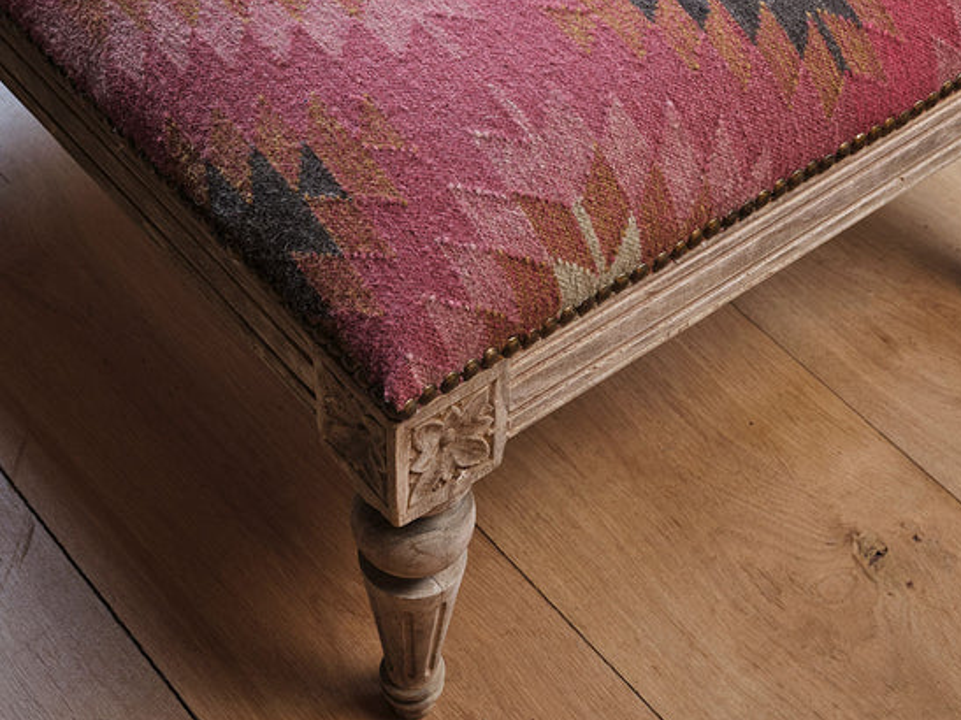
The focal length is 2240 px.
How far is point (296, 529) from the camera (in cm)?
140.5
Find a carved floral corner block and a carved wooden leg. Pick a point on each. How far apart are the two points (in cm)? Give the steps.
Carved floral corner block: pixel (415, 443), depth ≈ 113.3 cm
Carved wooden leg: pixel (413, 596), depth ≈ 121.1 cm
Gap in the image plane ≈ 9.2 cm
Depth gap = 121.1 − 113.3 = 7.8 cm
Straight-line distance = √(gap in the image plane² + depth gap²) = √(9.2² + 7.8²) = 12.1 cm
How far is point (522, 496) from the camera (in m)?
1.442
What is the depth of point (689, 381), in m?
1.525
